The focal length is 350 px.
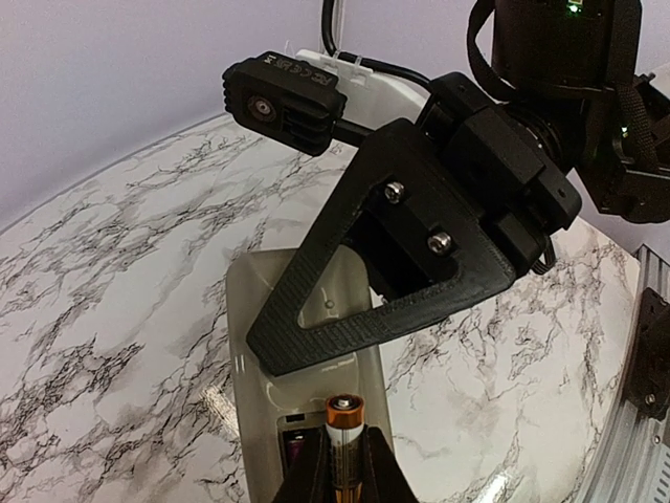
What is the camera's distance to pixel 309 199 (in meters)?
0.430

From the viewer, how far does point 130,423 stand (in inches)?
9.25

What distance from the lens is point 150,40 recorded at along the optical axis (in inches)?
16.44

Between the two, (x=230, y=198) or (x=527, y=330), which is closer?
(x=527, y=330)

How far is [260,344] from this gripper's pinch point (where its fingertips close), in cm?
3.8

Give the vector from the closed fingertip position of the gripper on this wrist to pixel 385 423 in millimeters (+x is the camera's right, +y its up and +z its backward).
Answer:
(13, 1, -10)

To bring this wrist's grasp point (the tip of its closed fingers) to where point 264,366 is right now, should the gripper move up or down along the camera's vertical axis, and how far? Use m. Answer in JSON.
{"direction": "up", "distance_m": 0.023}

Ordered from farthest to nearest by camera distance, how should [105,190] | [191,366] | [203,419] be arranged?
[105,190], [191,366], [203,419]

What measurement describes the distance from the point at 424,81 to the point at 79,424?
13.83 inches

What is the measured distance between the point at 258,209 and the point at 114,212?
196 mm

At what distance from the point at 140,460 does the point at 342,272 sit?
24.4 cm

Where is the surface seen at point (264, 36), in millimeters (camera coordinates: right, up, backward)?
(-146, 419, -566)

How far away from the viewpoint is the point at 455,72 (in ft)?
0.342

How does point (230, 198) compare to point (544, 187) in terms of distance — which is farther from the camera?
point (230, 198)

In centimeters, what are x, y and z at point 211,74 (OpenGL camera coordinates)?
(-23.0, 32.6, -54.1)

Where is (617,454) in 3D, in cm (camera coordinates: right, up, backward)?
(26.9, -19.1, -23.6)

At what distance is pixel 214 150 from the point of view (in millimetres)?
491

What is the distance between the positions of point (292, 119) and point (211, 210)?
299 mm

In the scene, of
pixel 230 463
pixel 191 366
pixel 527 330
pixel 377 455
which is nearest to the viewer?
pixel 377 455

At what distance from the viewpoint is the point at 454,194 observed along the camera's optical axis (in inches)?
4.15

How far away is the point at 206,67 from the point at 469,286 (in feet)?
1.998

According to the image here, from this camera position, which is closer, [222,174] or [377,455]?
[377,455]

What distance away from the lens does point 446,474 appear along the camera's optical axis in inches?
9.23

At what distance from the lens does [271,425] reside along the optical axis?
3.78 inches

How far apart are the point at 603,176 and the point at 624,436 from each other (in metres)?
0.287

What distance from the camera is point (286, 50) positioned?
2.048ft

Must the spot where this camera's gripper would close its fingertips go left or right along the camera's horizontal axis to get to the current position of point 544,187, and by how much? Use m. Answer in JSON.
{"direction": "right", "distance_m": 0.060}
